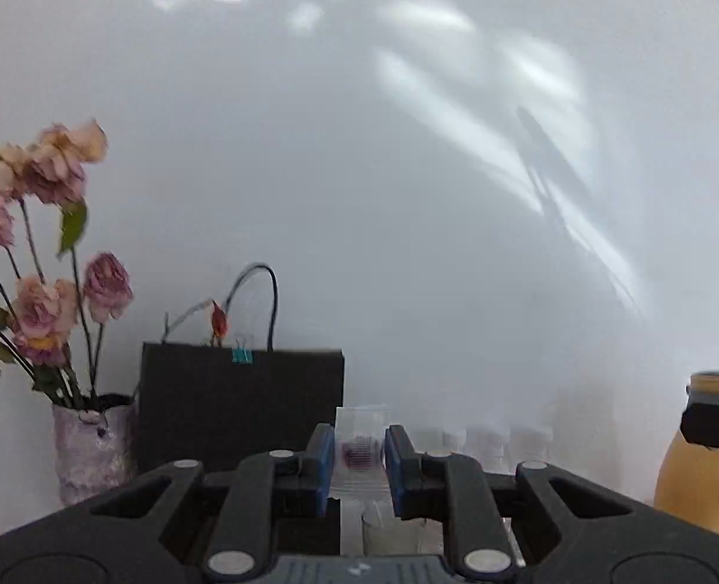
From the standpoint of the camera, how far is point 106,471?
44.5cm

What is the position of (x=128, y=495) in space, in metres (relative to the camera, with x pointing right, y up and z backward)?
(-0.047, -0.040, -0.073)

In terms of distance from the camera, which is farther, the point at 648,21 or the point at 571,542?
the point at 648,21

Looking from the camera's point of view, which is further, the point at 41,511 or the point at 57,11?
the point at 57,11

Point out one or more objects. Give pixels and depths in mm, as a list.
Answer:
- white wall [422,169]: 591 mm

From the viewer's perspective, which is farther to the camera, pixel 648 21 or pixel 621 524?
pixel 648 21

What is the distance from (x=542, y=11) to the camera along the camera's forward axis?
62.1 centimetres

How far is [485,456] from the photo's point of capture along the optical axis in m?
0.533

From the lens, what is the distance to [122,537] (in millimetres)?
57

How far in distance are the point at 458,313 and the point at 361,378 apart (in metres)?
0.154

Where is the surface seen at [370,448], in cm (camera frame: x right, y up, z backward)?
(0.4, -4.9, -13.3)

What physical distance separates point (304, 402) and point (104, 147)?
0.331 m

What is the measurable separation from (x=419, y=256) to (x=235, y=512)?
527mm

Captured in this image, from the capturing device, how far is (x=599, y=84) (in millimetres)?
611

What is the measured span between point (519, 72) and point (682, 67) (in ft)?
1.345

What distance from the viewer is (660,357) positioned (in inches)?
22.75

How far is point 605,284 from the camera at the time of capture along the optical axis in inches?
23.00

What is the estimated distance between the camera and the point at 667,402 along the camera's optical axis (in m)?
0.572
